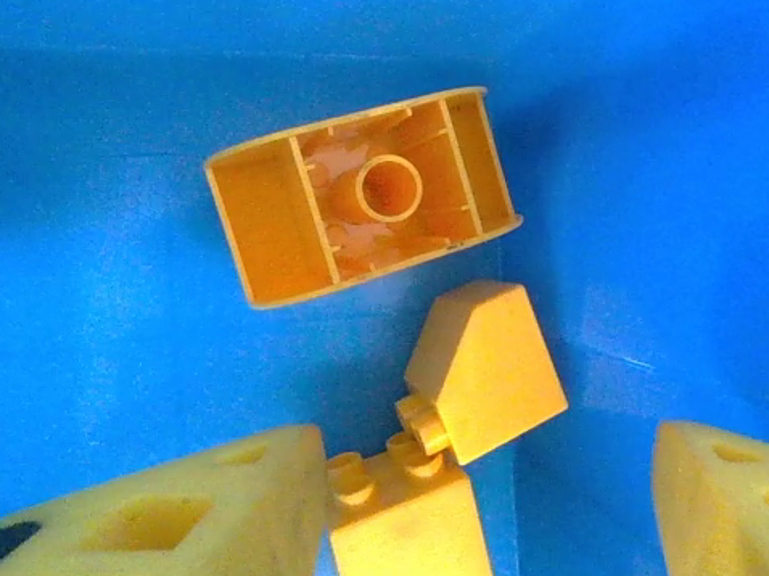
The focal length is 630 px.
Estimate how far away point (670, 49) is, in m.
0.108
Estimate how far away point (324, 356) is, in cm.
15.8
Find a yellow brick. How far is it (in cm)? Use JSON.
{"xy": [407, 538], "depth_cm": 13.4}
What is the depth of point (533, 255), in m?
0.158
